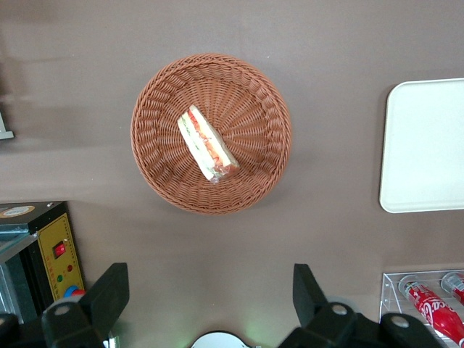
**Question:** If the basket @ (156, 116) is the target, which direction of camera turn would worsen the aim, right or left? Format: JSON
**Answer:** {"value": "right"}

**Question:** Which direction, left or right, would you tug the basket @ (156, 116) to get it farther from the middle of the image? Format: JSON
**Answer:** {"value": "left"}

